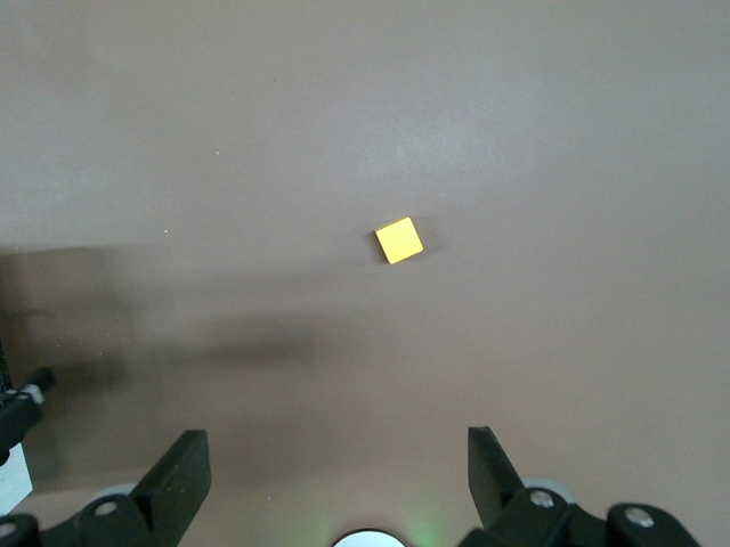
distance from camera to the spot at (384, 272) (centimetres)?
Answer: 65.8
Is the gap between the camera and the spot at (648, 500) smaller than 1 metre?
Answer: yep
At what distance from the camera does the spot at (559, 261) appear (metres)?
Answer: 0.658
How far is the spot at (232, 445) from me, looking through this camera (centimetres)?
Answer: 70.1
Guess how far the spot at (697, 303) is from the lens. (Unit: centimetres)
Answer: 67.1
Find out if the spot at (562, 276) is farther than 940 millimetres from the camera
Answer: nope
